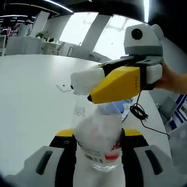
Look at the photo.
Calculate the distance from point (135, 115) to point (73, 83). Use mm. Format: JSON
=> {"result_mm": 381}
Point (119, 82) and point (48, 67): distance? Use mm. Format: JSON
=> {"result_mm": 501}
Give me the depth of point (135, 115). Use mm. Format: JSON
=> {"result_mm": 358}
